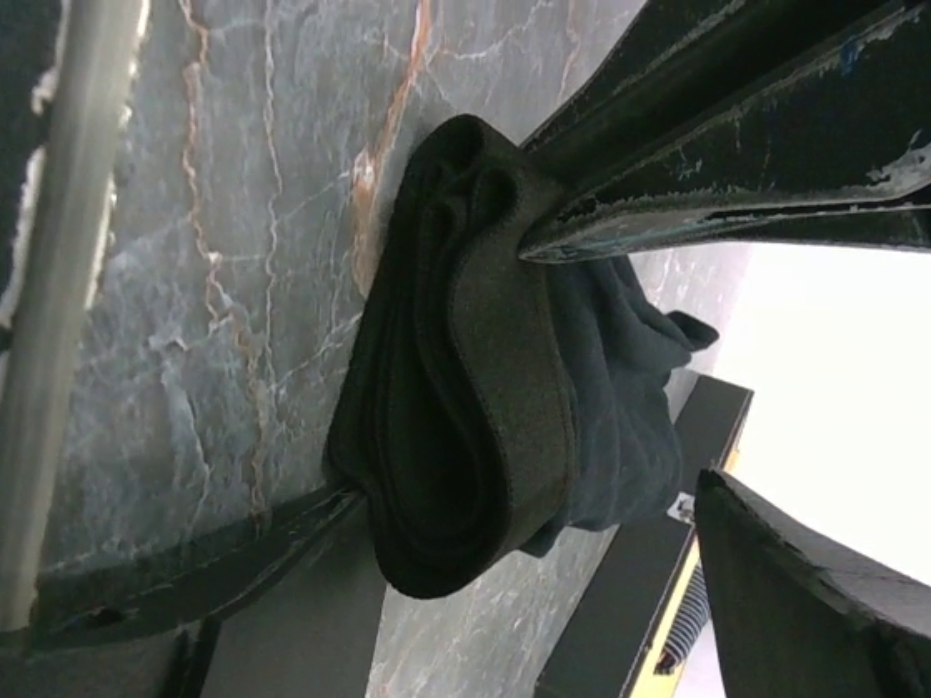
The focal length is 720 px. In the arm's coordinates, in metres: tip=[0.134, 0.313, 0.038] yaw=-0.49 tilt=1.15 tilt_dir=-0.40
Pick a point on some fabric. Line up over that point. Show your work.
Fabric: at (502, 440)
Where the gripper would land: (541, 483)
Offset right in the picture ≈ -0.008 m
Offset up in the picture ≈ 0.019 m
Picture right, in the arm's axes = (cos(yaw), sin(yaw)) = (cos(-0.49), sin(-0.49)) = (0.882, -0.471)
Picture up, in the arm's axes = (-sin(yaw), cos(yaw)) = (0.471, 0.882)
Move = offset right * picture right + offset up * picture up = -0.008 * (0.882, -0.471) + 0.019 * (0.471, 0.882) = (0.002, 0.021) m
Goal = tip + move = (0.134, 0.313) + (0.002, 0.021) = (0.136, 0.334) m
Length of the move = sqrt(0.002^2 + 0.021^2) = 0.021 m
Lined up already (within 0.02 m)? 0.021 >= 0.02, so no
